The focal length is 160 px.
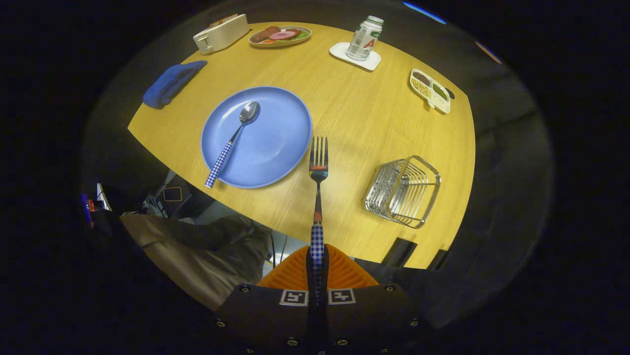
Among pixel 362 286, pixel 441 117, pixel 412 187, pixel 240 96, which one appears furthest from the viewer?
pixel 441 117

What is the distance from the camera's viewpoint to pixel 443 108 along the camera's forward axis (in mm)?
318

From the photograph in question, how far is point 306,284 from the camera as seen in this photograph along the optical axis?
3.13 inches

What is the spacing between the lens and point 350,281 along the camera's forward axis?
0.081 m

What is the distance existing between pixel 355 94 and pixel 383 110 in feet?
0.244

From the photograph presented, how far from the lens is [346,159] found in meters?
0.288

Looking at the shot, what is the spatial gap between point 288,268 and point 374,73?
489 mm

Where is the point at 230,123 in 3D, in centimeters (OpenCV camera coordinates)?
(-17.3, -13.6, 26.0)

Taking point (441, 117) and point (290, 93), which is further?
point (441, 117)

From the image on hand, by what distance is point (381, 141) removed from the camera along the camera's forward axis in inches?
11.77

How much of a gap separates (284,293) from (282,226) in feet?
0.689

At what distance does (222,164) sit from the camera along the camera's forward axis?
23.8cm

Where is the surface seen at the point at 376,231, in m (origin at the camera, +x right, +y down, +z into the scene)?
(0.113, 0.105, 0.286)

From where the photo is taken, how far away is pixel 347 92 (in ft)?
0.982

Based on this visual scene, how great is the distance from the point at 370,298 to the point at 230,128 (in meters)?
0.338

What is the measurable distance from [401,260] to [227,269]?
1.228ft

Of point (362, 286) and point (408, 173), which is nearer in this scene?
point (362, 286)

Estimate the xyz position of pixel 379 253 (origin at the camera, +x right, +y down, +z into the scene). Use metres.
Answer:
(0.124, 0.162, 0.286)

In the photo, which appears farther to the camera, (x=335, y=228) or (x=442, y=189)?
(x=442, y=189)

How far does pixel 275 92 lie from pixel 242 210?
26.3cm

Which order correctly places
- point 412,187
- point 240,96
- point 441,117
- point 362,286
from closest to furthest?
point 362,286, point 240,96, point 412,187, point 441,117

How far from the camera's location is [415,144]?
1.014 feet

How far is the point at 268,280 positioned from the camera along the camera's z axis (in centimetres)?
8.1
